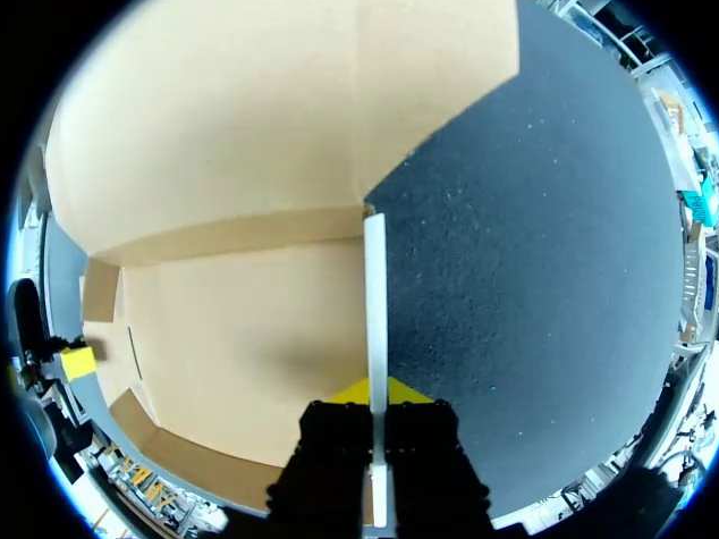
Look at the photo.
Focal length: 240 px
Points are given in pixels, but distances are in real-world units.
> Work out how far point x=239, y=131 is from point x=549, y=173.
Approximately 18.2 cm.
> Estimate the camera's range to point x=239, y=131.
Approximately 10.8 cm.
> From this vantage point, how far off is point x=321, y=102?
Approximately 10.5 cm.
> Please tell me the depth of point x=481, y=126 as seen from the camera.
Approximately 10.1 cm.
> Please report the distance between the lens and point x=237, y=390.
Approximately 11.0 cm.
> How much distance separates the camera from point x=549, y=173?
Approximately 10.0 cm.
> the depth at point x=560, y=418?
Approximately 10.1 cm.
